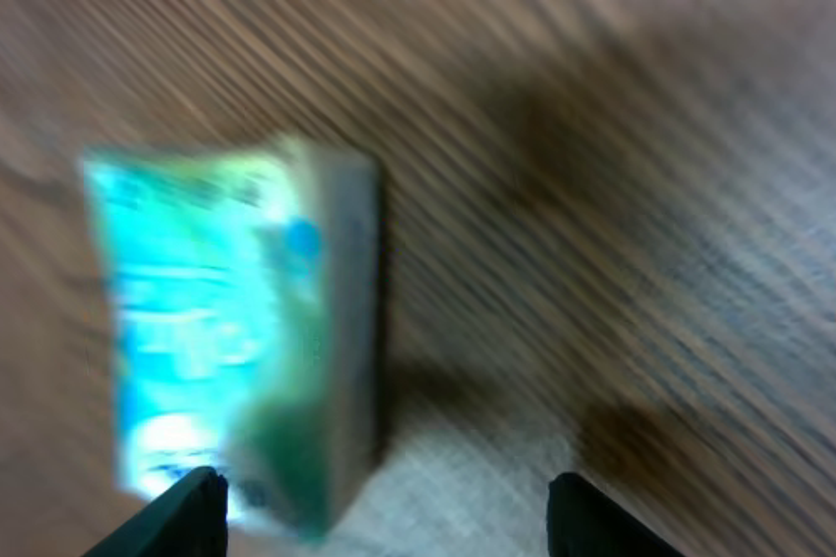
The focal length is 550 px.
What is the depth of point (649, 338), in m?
0.100
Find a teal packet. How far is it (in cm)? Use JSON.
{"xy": [235, 229], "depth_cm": 9.1}
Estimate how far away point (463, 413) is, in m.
0.115
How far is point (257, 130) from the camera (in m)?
0.124
